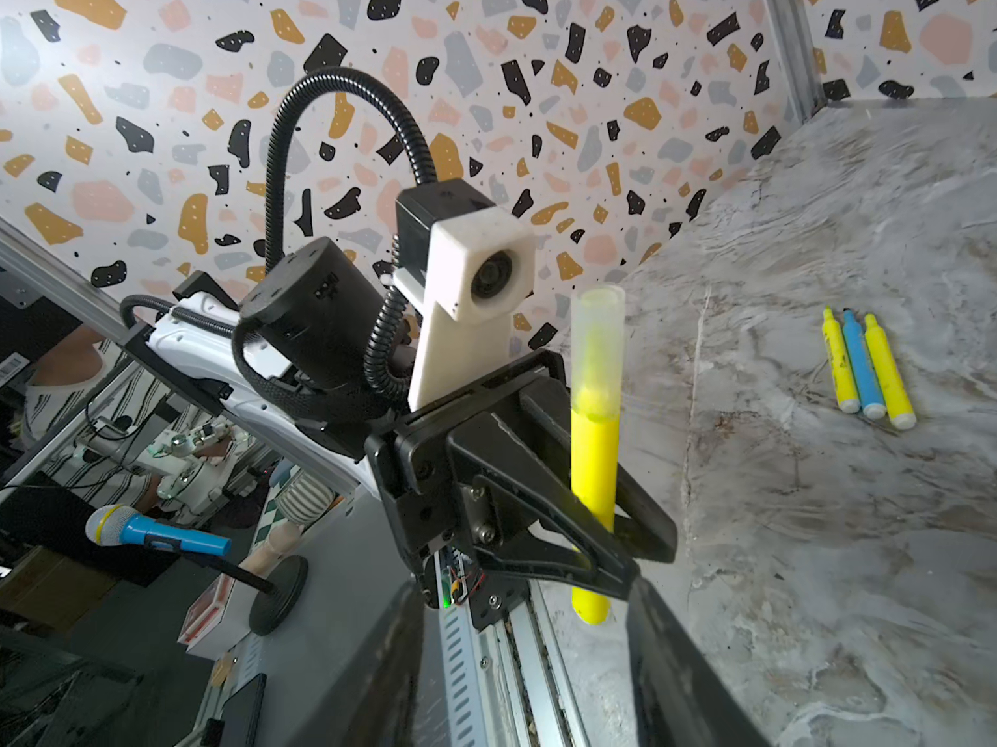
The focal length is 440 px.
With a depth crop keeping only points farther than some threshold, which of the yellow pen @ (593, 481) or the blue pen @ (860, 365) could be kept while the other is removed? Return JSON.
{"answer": "the blue pen"}
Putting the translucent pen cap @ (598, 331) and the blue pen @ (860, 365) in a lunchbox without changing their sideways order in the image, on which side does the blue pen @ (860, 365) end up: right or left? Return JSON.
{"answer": "right"}
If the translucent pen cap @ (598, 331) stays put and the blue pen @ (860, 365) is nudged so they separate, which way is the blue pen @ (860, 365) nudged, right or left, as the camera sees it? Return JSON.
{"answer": "right"}
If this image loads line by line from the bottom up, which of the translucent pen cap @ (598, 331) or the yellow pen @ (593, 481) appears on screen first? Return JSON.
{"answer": "the yellow pen"}
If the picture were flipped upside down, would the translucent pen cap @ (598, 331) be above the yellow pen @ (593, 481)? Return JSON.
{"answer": "no"}
